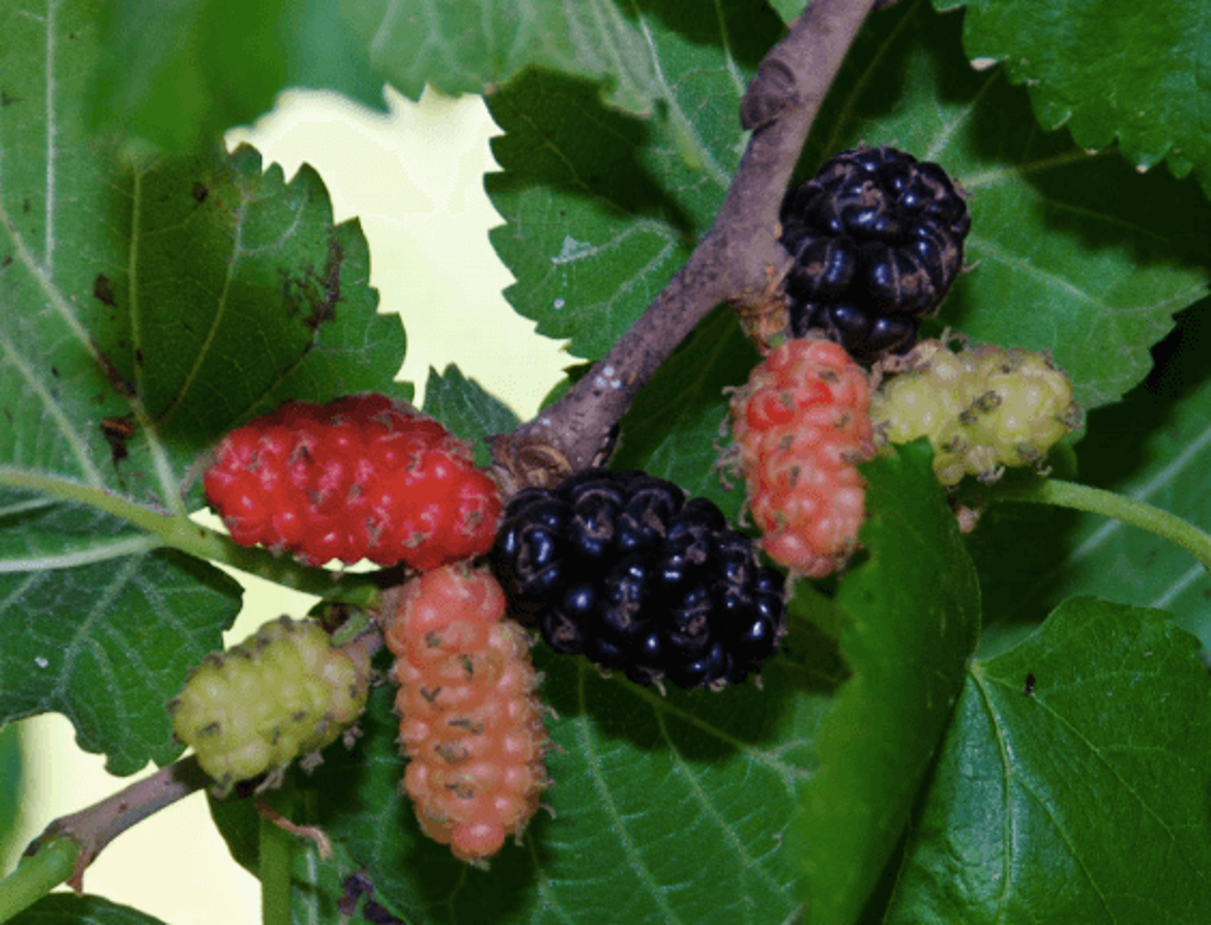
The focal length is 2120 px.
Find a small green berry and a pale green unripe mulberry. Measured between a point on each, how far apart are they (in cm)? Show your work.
Small green berry: at (269, 700), depth ~ 16.4 cm
Pale green unripe mulberry: at (975, 408), depth ~ 17.2 cm
Gap in the image plane ~ 6.0 cm
Depth gap = 17.2 - 16.4 = 0.8 cm
Distance = sqrt(gap in the image plane**2 + depth gap**2) = sqrt(6.0**2 + 0.8**2) = 6.1 cm
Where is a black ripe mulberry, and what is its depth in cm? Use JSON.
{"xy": [640, 580], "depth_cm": 16.7}
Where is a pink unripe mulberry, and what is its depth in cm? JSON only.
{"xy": [467, 711], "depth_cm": 16.7}
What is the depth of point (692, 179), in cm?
20.9
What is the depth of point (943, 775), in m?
0.18
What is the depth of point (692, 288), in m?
0.18
